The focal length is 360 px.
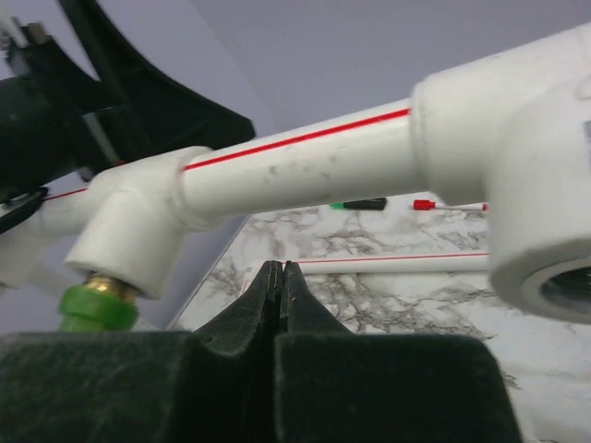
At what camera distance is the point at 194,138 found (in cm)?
20.7

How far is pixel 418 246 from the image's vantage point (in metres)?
0.524

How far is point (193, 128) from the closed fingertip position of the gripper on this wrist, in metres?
0.109

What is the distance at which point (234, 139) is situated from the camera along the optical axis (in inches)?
9.05

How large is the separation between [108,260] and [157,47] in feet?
2.092

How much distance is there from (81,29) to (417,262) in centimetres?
45.9

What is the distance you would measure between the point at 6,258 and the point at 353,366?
22.7cm

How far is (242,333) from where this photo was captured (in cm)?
7.7

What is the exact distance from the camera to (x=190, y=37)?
679 millimetres

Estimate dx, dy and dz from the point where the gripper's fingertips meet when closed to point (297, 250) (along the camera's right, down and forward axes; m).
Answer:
(0.005, 0.027, 0.495)

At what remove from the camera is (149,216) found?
0.127 meters

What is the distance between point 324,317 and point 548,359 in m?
0.392

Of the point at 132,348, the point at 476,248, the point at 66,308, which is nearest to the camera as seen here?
the point at 132,348

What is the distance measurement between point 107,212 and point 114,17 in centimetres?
60.5

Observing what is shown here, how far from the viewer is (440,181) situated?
0.094 metres

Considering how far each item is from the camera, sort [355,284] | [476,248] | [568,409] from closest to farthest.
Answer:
[568,409], [476,248], [355,284]

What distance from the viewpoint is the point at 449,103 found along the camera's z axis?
86 millimetres

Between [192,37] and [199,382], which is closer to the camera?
[199,382]

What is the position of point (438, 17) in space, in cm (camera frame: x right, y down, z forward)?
(18.2, -27.0, 46.6)

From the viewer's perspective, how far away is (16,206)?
18.9 cm

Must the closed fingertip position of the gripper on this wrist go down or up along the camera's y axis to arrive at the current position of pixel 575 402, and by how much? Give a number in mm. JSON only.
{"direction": "down", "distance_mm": 149}

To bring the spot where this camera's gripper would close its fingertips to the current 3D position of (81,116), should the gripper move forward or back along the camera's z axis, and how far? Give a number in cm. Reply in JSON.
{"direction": "forward", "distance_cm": 3.6}

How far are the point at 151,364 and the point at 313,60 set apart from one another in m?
0.685

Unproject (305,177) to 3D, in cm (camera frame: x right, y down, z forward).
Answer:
(0.2, -1.4, 10.9)

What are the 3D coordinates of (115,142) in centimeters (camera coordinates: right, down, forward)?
(-9.5, -4.3, 18.8)

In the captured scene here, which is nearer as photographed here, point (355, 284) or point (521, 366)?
point (521, 366)

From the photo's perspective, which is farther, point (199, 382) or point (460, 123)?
point (460, 123)
